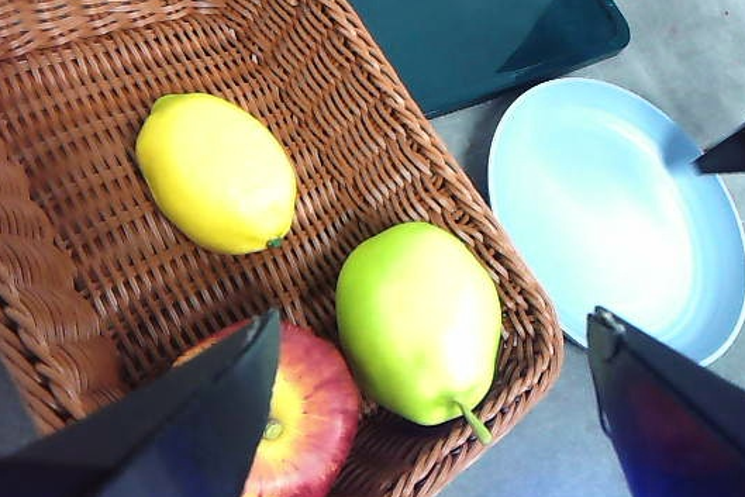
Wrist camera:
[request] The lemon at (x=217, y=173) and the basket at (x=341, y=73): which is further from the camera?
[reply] basket
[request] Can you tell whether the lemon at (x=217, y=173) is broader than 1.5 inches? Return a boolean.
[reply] True
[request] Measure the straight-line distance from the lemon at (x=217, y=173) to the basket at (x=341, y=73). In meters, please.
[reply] 0.096
